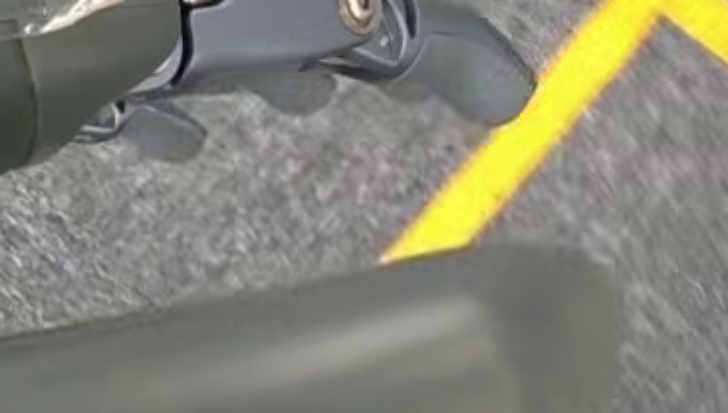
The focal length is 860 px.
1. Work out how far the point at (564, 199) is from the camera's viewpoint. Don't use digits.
Twenty inches.
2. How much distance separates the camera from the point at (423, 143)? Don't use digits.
Twenty inches.
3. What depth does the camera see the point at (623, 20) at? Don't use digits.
Twenty-one inches.
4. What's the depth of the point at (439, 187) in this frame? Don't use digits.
Twenty inches.
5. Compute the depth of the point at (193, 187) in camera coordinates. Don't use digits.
Twenty inches.
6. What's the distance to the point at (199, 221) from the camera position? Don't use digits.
Twenty inches.
